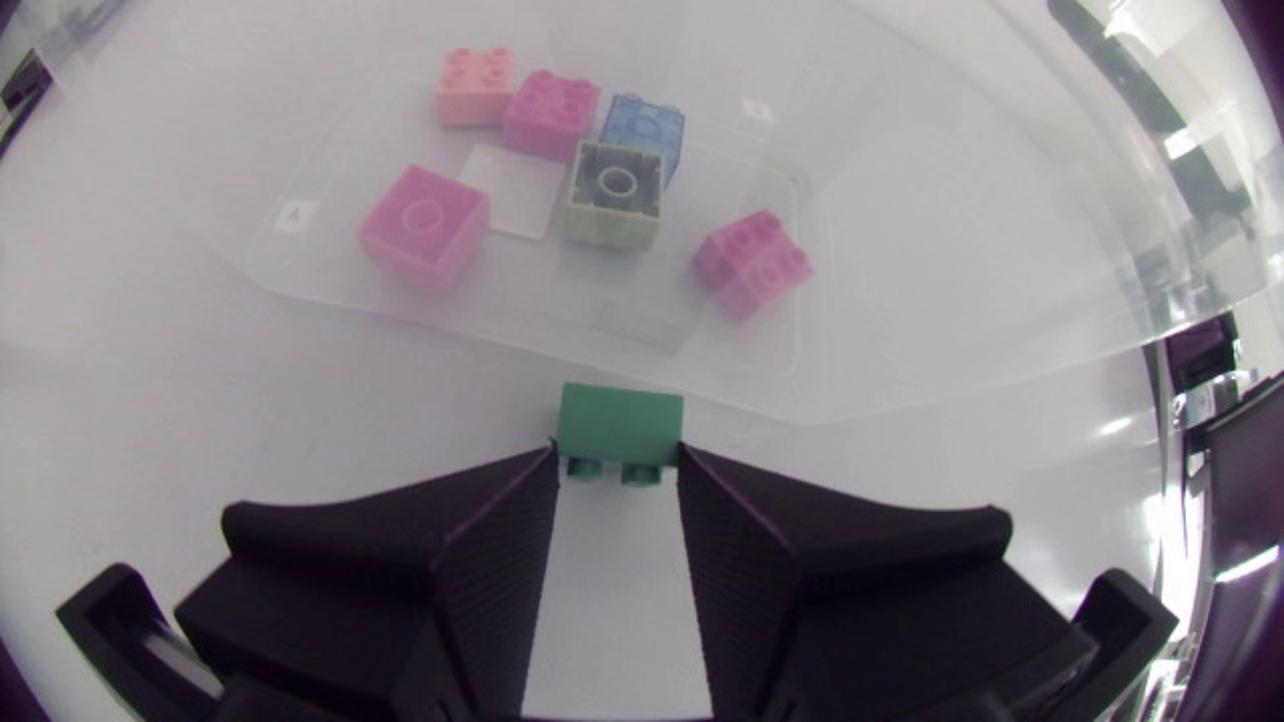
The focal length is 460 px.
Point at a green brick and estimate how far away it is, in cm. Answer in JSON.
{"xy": [618, 426], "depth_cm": 11.2}
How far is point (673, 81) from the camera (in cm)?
21.4
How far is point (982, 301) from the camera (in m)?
0.22
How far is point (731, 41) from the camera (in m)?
0.25
